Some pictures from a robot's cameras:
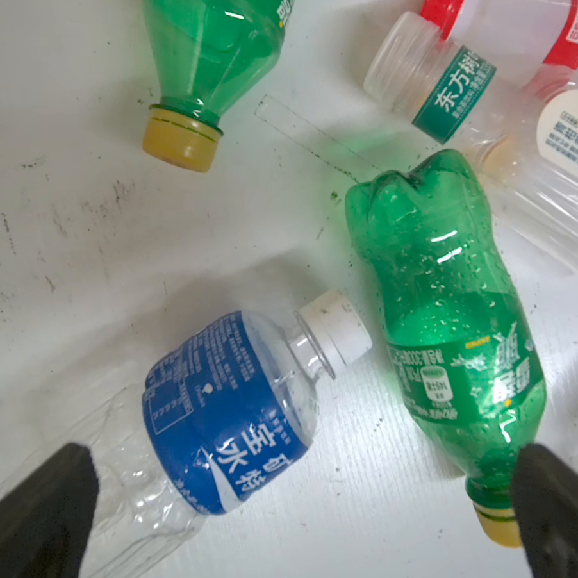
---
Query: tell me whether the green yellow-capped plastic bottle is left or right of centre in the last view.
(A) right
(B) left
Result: (A)
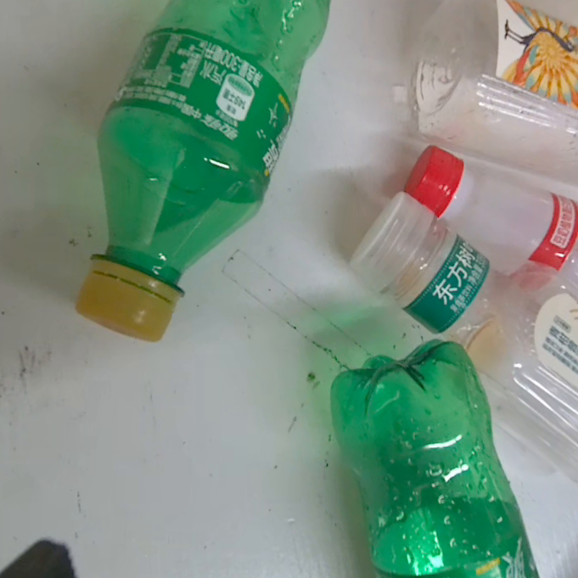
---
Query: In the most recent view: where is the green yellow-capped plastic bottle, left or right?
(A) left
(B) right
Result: (A)
